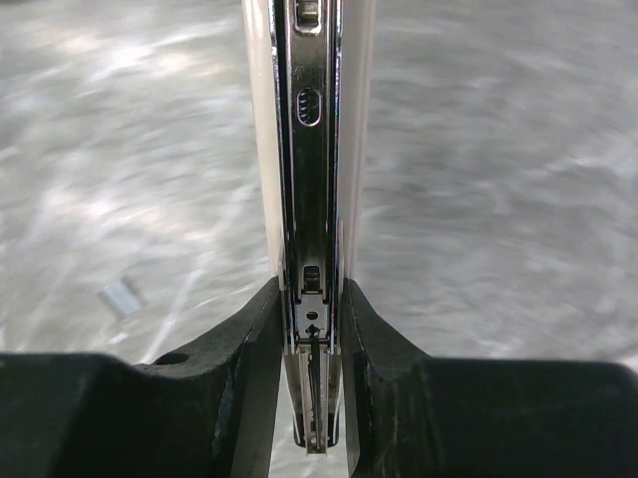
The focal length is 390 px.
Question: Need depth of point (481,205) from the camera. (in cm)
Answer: 27.2 centimetres

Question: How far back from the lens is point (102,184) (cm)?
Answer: 25.4 centimetres

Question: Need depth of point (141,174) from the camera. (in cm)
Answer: 25.4 centimetres

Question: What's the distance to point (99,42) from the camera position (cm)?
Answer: 23.1 centimetres

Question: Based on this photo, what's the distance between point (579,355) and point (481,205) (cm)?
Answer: 15.6 centimetres

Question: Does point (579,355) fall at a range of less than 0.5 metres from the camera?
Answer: yes

